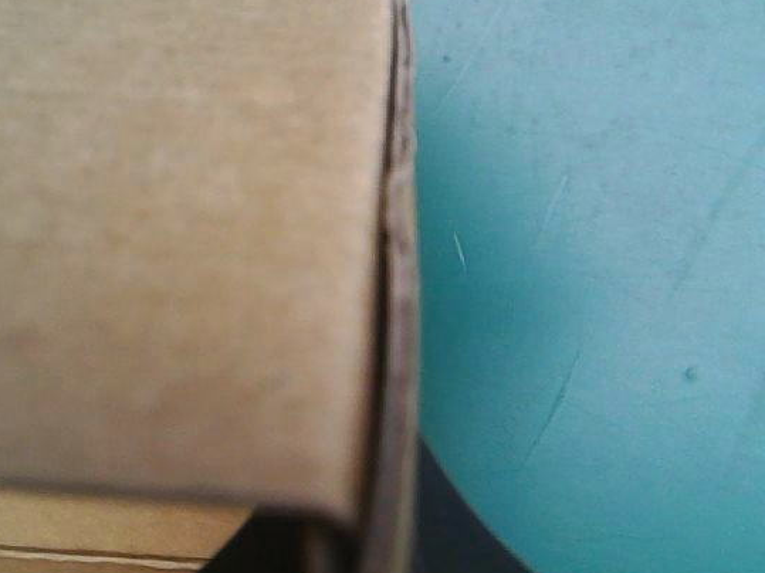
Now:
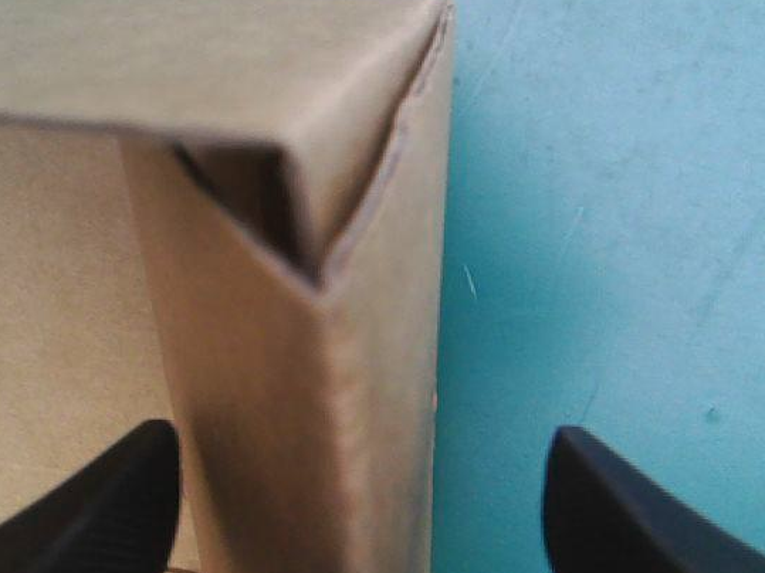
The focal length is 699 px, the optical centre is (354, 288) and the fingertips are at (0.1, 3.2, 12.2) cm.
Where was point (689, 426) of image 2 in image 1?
[667, 385]
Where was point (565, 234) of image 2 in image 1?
[549, 203]
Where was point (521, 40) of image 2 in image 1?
[507, 19]
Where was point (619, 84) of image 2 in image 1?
[598, 60]
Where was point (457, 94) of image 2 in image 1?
[447, 72]
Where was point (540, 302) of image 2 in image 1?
[524, 269]
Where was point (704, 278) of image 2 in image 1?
[681, 243]
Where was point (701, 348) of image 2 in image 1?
[678, 310]
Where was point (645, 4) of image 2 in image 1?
out of view
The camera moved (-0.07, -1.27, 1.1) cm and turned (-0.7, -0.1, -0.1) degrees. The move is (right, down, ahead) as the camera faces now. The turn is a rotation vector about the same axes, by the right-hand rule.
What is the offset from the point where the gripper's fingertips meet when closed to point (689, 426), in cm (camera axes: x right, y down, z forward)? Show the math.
In image 1: (667, 385)
Lens distortion: small
With the camera's turn undone = (667, 385) rotated by (0.7, 0.1, 0.1) degrees = (668, 377)
Parallax in y = 377 - 426 = -49 px
Pixels from centre = 377 - 288 = 89 px
Depth = (focal length × move down - pixels from centre × move ahead) / parallax = (699 × (-1.27) - 89 × 1.1) / (-49) = (-887.73 - 97.9) / (-49) = -985.63 / (-49) = 20.1 cm
Right of the camera = (x - centre x) × depth / focal length = (689 - 354) × 20.1 / 699 = 9.6 cm
Down from the camera = (y - centre y) × depth / focal length = (426 - 288) × 20.1 / 699 = 4.0 cm
Offset = (right, down, depth) - fingertips = (9.6, 4.0, 20.1) - (0.1, 3.2, 12.2) = (9.5, 0.8, 7.9) cm
Would the fingertips close on that exact spot? no
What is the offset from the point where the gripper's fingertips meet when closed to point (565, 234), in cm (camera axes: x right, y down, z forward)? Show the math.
In image 1: (549, 203)
Lens distortion: small
With the camera's turn undone = (549, 203) rotated by (0.7, 0.1, 0.1) degrees = (551, 195)
Parallax in y = 195 - 234 = -39 px
Pixels from centre = 195 - 288 = -93 px
Depth = (focal length × move down - pixels from centre × move ahead) / parallax = (699 × (-1.27) - (-93) × 1.1) / (-39) = (-887.73 - (-102.3)) / (-39) = -785.43 / (-39) = 20.1 cm
Right of the camera = (x - centre x) × depth / focal length = (565 - 354) × 20.1 / 699 = 6.1 cm
Down from the camera = (y - centre y) × depth / focal length = (234 - 288) × 20.1 / 699 = -1.6 cm
Offset = (right, down, depth) - fingertips = (6.1, -1.6, 20.1) - (0.1, 3.2, 12.2) = (6.0, -4.8, 7.9) cm
Would the fingertips close on that exact spot? no
